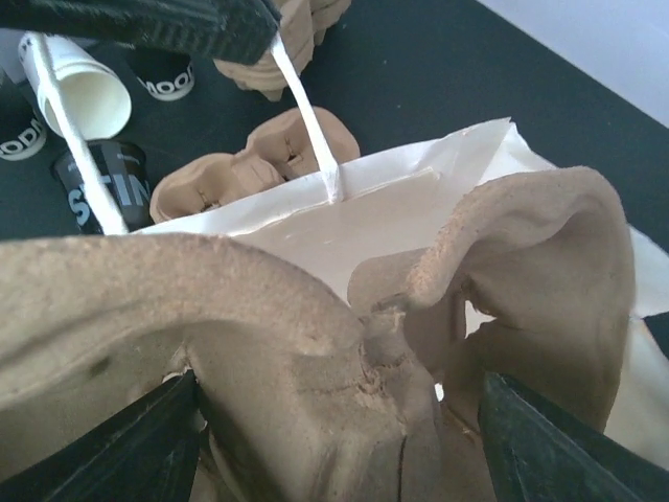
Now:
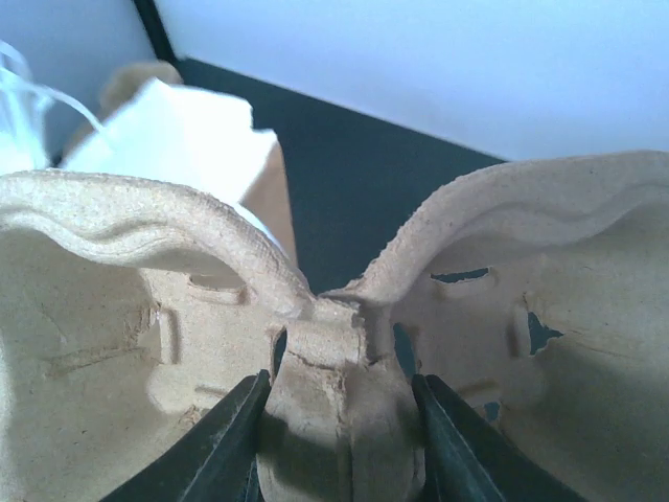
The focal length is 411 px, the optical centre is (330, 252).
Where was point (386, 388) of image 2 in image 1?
moved
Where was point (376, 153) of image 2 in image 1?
[561, 113]
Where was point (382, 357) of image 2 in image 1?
moved
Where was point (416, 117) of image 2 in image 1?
[632, 80]
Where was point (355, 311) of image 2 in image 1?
moved
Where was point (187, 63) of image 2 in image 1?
out of view
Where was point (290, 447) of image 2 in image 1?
moved
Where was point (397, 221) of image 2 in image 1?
hidden
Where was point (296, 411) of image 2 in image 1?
moved
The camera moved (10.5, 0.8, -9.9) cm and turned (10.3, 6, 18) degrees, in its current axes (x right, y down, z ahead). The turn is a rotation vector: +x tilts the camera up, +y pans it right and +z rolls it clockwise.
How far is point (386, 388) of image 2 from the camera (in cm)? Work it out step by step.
Match in image 1: it moved, so can't triangulate
Depth ≈ 7.9 cm
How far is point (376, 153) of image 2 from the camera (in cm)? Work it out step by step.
Match in image 1: (561, 113)
Lens distortion: small
Corrected for the turn = (561, 113) rotated by (-10.3, -6, -18) degrees = (460, 144)
Disparity in x = 460 - 376 = 84 px
Pixels from centre = 460 - 330 = 130 px
Depth = (focal length * move right - pixels from centre * move ahead) / disparity = (411 * 10.5 - 130 * (-9.9)) / 84 = (4315.5 - (-1287)) / 84 = 5602.5 / 84 = 66.7 cm
